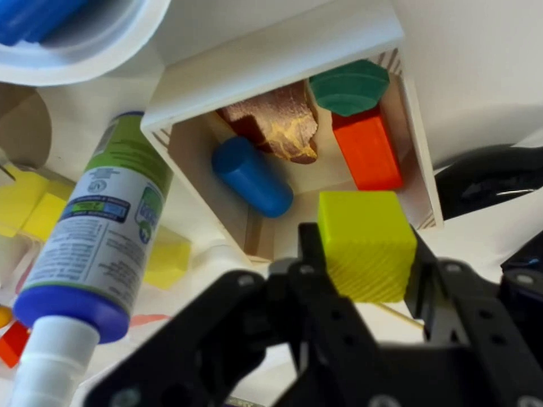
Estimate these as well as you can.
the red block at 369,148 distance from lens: 9.3 in.
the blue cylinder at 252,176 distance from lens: 9.7 in.
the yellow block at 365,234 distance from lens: 5.6 in.
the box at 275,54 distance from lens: 7.4 in.
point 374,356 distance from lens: 3.2 in.
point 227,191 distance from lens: 10.0 in.
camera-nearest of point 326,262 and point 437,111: Point 326,262.
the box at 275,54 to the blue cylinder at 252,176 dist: 3.1 in.
